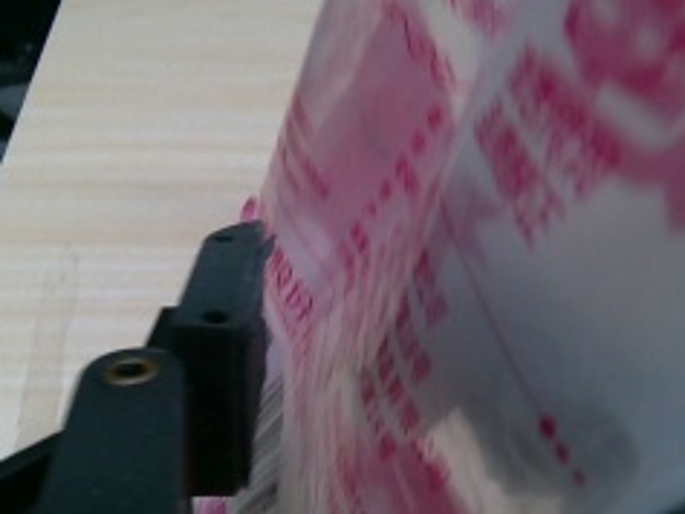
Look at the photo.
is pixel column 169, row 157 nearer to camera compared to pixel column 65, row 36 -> Yes.
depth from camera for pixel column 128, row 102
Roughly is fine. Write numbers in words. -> Twenty-six centimetres.
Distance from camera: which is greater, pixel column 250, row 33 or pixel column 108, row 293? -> Pixel column 250, row 33.
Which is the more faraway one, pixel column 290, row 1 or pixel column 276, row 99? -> Pixel column 290, row 1.
